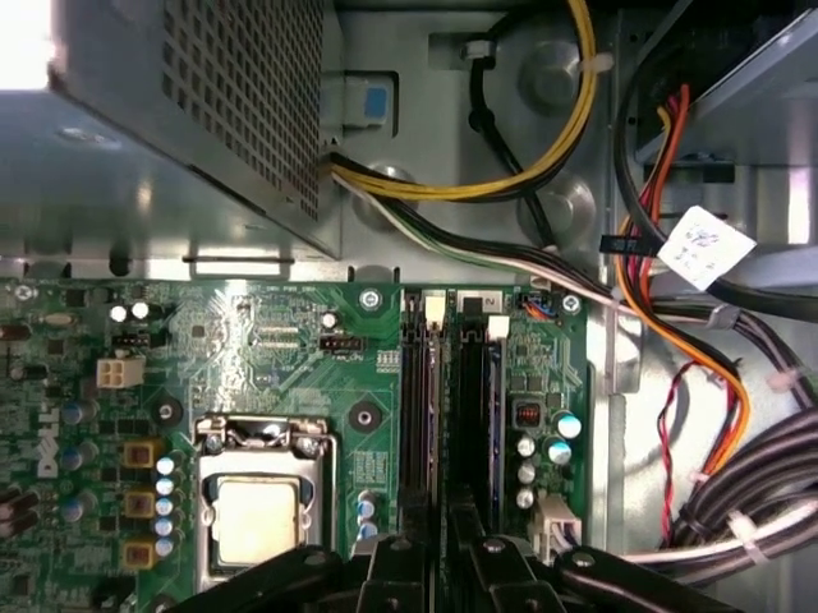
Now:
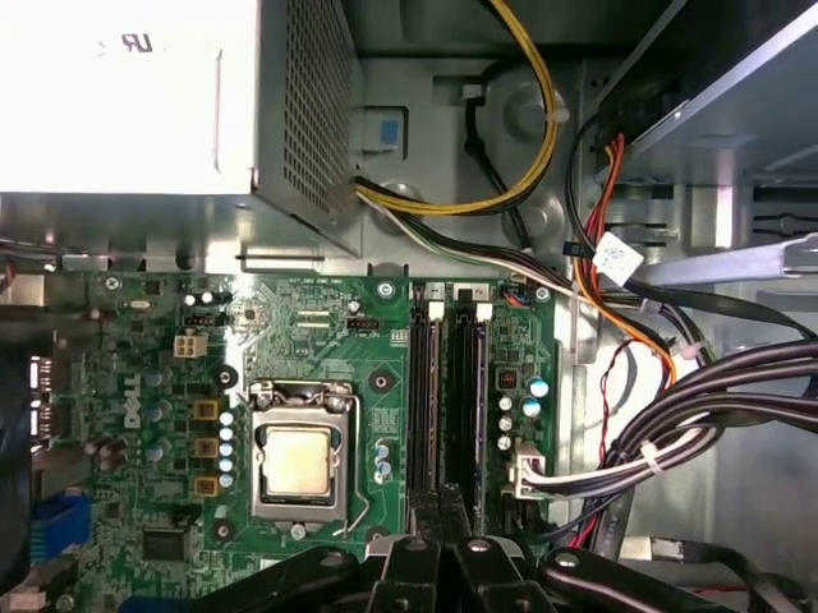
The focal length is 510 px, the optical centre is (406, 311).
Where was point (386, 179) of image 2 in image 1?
[372, 160]
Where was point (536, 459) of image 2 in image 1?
[569, 523]
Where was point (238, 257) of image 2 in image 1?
[186, 259]
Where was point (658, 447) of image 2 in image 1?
[756, 523]
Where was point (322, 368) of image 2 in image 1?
[290, 400]
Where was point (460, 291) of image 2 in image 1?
[466, 301]
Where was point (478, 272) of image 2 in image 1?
[488, 277]
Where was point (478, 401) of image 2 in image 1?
[492, 446]
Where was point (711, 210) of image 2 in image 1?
[779, 197]
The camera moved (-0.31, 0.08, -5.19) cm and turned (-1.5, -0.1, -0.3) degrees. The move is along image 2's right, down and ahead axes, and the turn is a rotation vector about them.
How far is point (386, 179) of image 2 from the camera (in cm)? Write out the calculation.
Match in image 1: (372, 160)
Lens distortion: small
Corrected for the turn = (372, 160) rotated by (1.5, 0.1, 0.3) degrees = (373, 145)
Disparity in y = 145 − 179 = -34 px
Pixels from centre = 145 − 311 = -166 px
Depth = (focal length × move down − pixels from centre × move ahead) / disparity = (510 × 0.08 − (-166) × (-5.19)) / (-34) = (40.8 − 861.54) / (-34) = -820.74 / (-34) = 24.1 cm
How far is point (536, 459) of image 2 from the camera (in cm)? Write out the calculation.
Match in image 1: (569, 523)
Lens distortion: small
Corrected for the turn = (569, 523) rotated by (1.5, 0.1, 0.3) degrees = (567, 508)
Disparity in y = 508 − 459 = 49 px
Pixels from centre = 508 − 311 = 197 px
Depth = (focal length × move down − pixels from centre × move ahead) / disparity = (510 × 0.08 − 197 × (-5.19)) / 49 = (40.8 − (-1022.43)) / 49 = 1063.23 / 49 = 21.7 cm
